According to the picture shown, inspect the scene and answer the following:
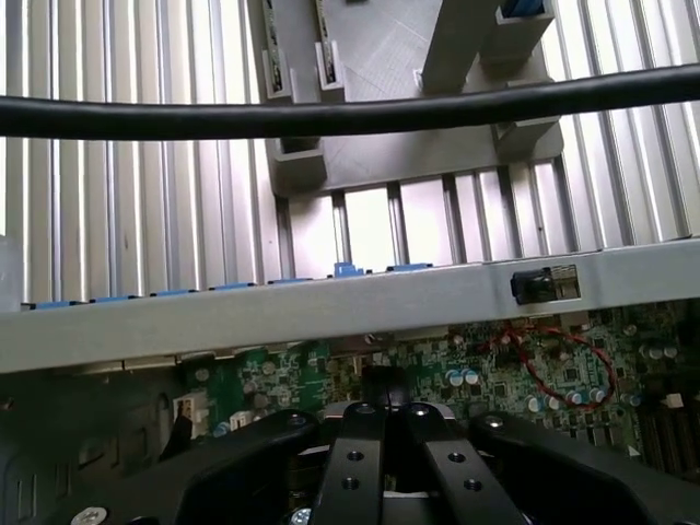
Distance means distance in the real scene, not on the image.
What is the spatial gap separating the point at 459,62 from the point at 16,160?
1.050ft

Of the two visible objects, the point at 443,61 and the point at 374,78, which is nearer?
the point at 443,61

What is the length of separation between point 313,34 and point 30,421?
290 millimetres

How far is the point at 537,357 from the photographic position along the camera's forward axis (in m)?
0.27

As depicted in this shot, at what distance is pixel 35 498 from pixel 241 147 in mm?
234

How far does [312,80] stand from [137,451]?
0.26 meters

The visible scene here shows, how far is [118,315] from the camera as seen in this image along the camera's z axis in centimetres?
12.1

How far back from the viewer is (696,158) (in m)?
0.31

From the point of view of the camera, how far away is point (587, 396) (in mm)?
264

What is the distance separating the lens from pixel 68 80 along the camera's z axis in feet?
1.04

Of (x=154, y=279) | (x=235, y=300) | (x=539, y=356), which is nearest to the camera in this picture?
(x=235, y=300)

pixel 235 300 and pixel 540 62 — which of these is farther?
pixel 540 62

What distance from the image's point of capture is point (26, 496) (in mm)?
145

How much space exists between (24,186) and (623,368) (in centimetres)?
42.5

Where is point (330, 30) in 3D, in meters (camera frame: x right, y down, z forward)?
(-0.014, -0.174, 0.313)

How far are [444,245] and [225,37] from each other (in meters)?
0.23

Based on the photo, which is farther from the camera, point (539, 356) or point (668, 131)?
point (668, 131)

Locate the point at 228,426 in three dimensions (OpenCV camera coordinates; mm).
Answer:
(-75, 98, 263)

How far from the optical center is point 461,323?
0.401 feet

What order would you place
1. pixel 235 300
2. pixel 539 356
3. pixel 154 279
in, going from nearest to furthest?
pixel 235 300 → pixel 539 356 → pixel 154 279

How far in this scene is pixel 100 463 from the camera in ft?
0.61

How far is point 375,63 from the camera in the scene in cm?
31.0

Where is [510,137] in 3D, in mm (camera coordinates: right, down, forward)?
(106, -86, 282)
